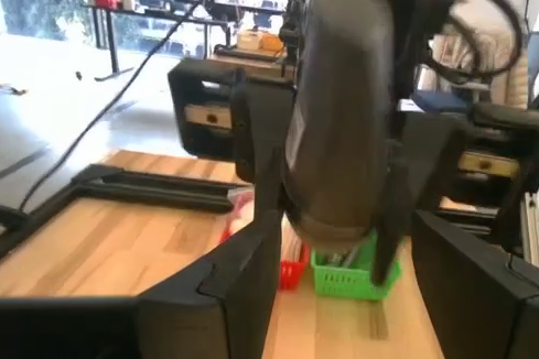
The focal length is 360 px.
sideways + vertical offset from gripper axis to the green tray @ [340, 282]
Right by 15 millimeters, down by 234 millimeters.
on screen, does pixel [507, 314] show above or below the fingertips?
Below.
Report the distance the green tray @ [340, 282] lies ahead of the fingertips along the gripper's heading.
271 millimeters.
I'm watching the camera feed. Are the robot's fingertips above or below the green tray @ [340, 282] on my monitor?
Above.
